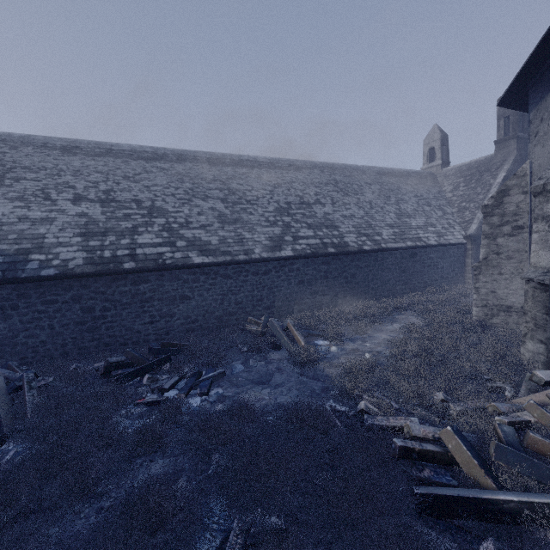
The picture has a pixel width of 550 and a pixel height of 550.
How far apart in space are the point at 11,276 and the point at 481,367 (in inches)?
467

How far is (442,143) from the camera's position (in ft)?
77.8

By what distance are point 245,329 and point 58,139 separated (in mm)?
12741

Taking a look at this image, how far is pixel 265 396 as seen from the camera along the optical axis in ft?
19.0

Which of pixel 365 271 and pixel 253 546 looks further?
pixel 365 271

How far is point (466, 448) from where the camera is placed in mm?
3311

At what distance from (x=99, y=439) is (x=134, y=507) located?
1999 mm

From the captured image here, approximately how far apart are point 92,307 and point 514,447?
32.8ft

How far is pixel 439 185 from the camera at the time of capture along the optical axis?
73.0 ft

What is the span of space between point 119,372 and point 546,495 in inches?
306

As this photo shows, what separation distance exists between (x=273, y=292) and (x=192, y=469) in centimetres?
750

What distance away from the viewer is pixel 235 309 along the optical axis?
1042cm

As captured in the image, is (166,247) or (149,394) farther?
(166,247)

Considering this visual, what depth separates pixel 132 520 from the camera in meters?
3.00

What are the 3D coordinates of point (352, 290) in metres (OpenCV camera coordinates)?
(3.64, 0.74, 12.88)

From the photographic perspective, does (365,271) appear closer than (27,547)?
No

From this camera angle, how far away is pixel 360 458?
363cm

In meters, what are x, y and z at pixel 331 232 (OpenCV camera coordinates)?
(2.69, -2.04, 13.16)

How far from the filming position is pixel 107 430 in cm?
479

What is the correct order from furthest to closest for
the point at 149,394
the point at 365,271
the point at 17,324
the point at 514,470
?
the point at 365,271, the point at 17,324, the point at 149,394, the point at 514,470

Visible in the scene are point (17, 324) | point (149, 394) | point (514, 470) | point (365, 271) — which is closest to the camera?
point (514, 470)

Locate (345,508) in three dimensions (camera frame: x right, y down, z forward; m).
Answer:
(0.74, 2.44, 2.88)

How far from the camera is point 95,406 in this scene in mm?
5340
